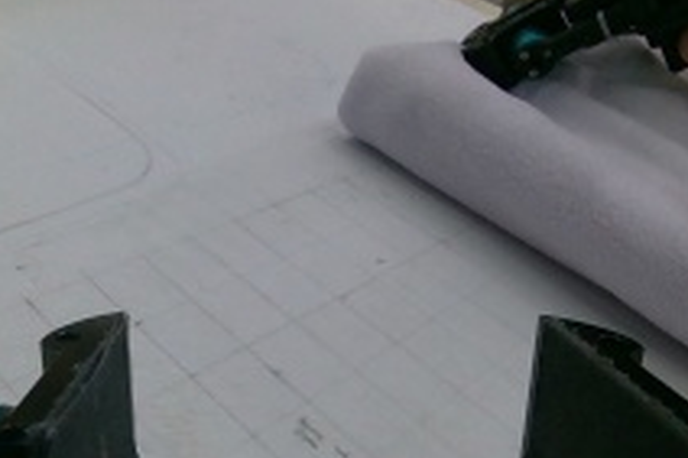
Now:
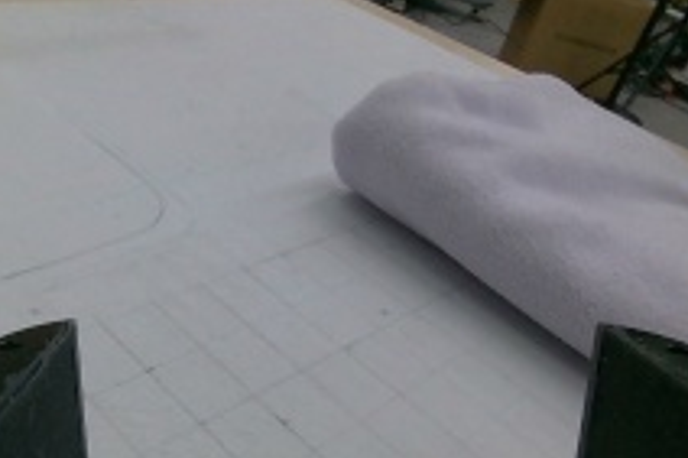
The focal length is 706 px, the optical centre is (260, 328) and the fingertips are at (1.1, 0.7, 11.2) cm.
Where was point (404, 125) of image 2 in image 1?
[413, 81]
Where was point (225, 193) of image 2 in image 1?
[216, 144]
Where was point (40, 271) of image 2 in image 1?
[25, 226]
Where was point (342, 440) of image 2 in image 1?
[336, 389]
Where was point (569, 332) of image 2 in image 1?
[588, 269]
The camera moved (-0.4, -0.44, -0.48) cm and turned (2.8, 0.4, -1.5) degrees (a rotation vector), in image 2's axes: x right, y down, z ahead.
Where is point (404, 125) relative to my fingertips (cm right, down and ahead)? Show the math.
Same point in image 1: (413, 81)
Lens distortion: small
Without the rotation = (413, 81) rotated by (-2.8, -0.4, 1.5) degrees = (411, 123)
Disparity in x = 411 − 404 = 7 px, too small to triangulate
Estimated depth ≈ 26.4 cm
Right of the camera = (x − centre x) × depth ÷ focal length = (404 − 260) × 26.4 ÷ 706 = 5.4 cm
Down from the camera = (y − centre y) × depth ÷ focal length = (125 − 328) × 26.4 ÷ 706 = -7.6 cm
From the fingertips = (right, down, depth) − fingertips = (5.4, -7.6, 26.4) − (1.1, 0.7, 11.2) = (4.3, -8.3, 15.2) cm
Would the fingertips close on that exact spot? no
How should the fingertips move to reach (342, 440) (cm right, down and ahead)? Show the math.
Same point in image 1: (336, 389)
Lens distortion: small
Without the rotation = (336, 389) rotated by (-2.8, -0.4, 1.5) degrees = (329, 426)
Disparity in y = 426 − 440 = -14 px
Pixels from centre = 426 − 328 = 98 px
Depth = (focal length × move down − pixels from centre × move ahead) ÷ disparity = (706 × (-0.44) − 98 × (-0.48)) ÷ (-14) = (-310.64 − (-47.04)) ÷ (-14) = -263.6 ÷ (-14) = 18.8 cm
Right of the camera = (x − centre x) × depth ÷ focal length = (342 − 260) × 18.8 ÷ 706 = 2.2 cm
Down from the camera = (y − centre y) × depth ÷ focal length = (440 − 328) × 18.8 ÷ 706 = 3.0 cm
From the fingertips = (right, down, depth) − fingertips = (2.2, 3.0, 18.8) − (1.1, 0.7, 11.2) = (1.1, 2.3, 7.6) cm
Would the fingertips close on that exact spot? no
